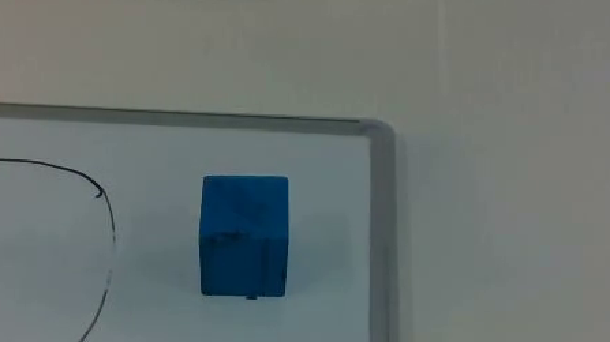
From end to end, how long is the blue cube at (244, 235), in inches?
Maybe 2.7 in.
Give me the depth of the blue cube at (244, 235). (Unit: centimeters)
Its depth is about 44.6 cm.
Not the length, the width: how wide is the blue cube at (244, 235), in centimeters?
Best guess: 4.8 cm.
